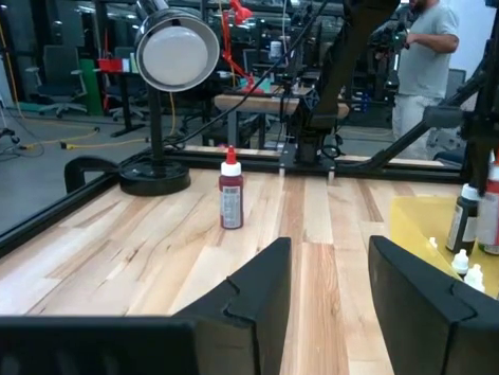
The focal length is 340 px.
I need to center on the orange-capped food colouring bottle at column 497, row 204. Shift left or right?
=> Right
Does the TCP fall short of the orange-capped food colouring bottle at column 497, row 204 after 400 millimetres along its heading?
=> No
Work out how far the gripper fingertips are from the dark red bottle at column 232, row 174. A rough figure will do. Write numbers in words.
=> Three hundred eighty-eight millimetres
